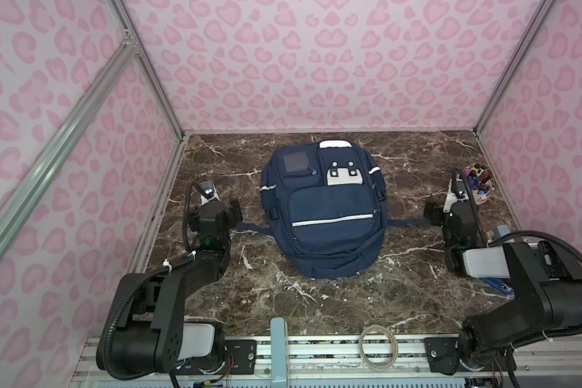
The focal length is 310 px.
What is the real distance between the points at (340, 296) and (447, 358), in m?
0.282
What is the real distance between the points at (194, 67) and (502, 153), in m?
1.123
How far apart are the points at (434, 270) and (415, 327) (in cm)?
16.6
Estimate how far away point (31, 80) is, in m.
0.643
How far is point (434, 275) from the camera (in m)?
0.874
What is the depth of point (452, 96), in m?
1.151
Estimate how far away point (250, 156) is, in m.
1.165
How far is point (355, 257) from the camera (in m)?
0.858
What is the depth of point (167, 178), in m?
1.149
